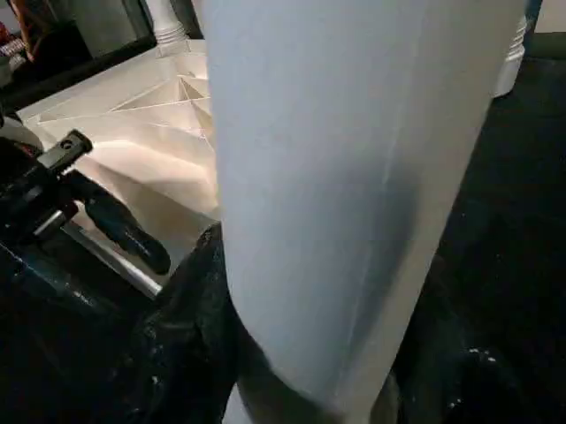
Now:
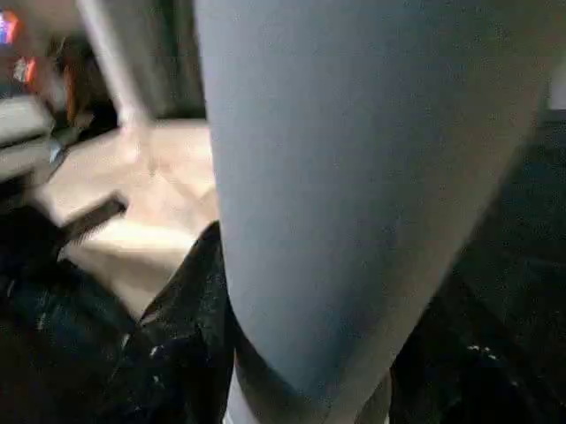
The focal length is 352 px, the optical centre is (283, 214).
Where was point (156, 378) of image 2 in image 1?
on the gripper
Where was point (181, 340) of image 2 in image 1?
on the gripper
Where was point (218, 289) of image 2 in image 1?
on the gripper
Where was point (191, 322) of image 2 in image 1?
on the gripper
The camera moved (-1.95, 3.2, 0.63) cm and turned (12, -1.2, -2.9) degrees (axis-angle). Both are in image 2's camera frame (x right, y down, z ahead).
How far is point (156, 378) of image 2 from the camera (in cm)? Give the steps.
Same point in image 1: it moves with the camera, so can't triangulate
Estimated depth ≈ 5.7 cm
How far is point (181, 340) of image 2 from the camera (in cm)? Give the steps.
Same point in image 1: it moves with the camera, so can't triangulate
Estimated depth ≈ 6.1 cm
